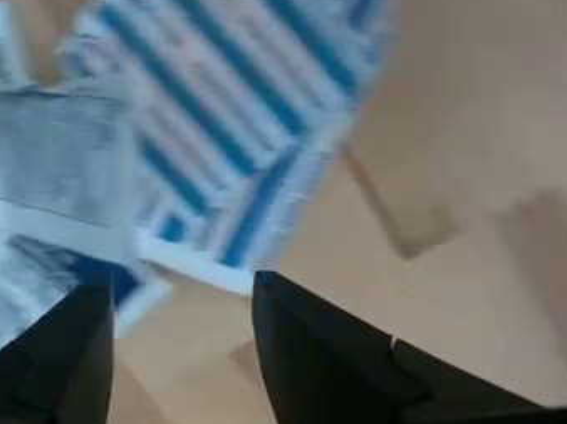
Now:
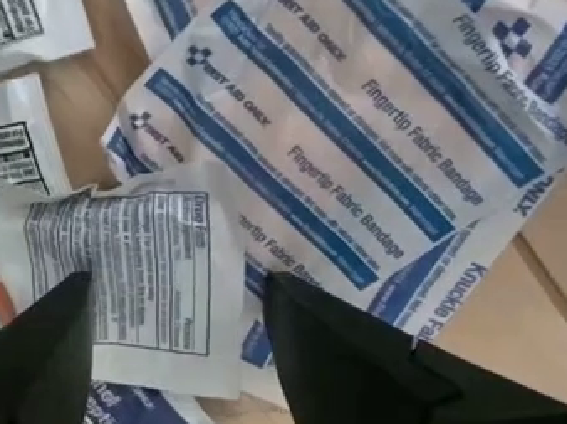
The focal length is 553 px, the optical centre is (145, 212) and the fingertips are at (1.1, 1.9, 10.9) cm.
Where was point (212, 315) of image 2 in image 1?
[119, 195]
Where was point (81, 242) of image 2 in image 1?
[28, 125]
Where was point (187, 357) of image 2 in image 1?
[94, 227]
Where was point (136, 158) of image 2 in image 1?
[80, 66]
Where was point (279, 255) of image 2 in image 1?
[183, 147]
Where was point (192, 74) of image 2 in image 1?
[127, 6]
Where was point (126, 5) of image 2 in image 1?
out of view
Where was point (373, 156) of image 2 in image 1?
[249, 72]
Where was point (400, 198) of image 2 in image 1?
[268, 104]
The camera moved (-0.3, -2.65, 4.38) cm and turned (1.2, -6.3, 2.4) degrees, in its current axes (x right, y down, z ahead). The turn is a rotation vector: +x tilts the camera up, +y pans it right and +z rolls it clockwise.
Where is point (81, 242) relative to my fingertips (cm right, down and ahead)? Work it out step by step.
In image 1: (28, 125)
Lens distortion: small
Without the rotation = (28, 125) rotated by (-1.2, 6.3, -2.4) degrees = (87, 142)
Parallax in y = 142 − 242 = -100 px
Pixels from centre = 142 − 212 = -70 px
Depth = (focal length × move down − pixels from centre × move ahead) ÷ parallax = (553 × (-2.65) − (-70) × 4.38) ÷ (-100) = (-1465.45 − (-306.6)) ÷ (-100) = -1158.85 ÷ (-100) = 11.6 cm
Right of the camera = (x − centre x) × depth ÷ focal length = (81 − 145) × 11.6 ÷ 553 = -1.3 cm
Down from the camera = (y − centre y) × depth ÷ focal length = (242 − 212) × 11.6 ÷ 553 = 0.6 cm
Offset = (right, down, depth) − fingertips = (-1.3, 0.6, 11.6) − (1.1, 1.9, 10.9) = (-2.4, -1.3, 0.7) cm
Between the fingers? maybe
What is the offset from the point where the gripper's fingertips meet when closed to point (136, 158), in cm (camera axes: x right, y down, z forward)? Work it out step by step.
In image 1: (80, 66)
Lens distortion: small
Without the rotation = (80, 66) rotated by (-1.2, 6.3, -2.4) degrees = (136, 81)
Parallax in y = 81 − 158 = -77 px
Pixels from centre = 81 − 212 = -131 px
Depth = (focal length × move down − pixels from centre × move ahead) ÷ parallax = (553 × (-2.65) − (-131) × 4.38) ÷ (-77) = (-1465.45 − (-573.78)) ÷ (-77) = -891.67 ÷ (-77) = 11.6 cm
Right of the camera = (x − centre x) × depth ÷ focal length = (136 − 145) × 11.6 ÷ 553 = -0.2 cm
Down from the camera = (y − centre y) × depth ÷ focal length = (158 − 212) × 11.6 ÷ 553 = -1.1 cm
Offset = (right, down, depth) − fingertips = (-0.2, -1.1, 11.6) − (1.1, 1.9, 10.9) = (-1.3, -3.0, 0.7) cm
Between the fingers? no
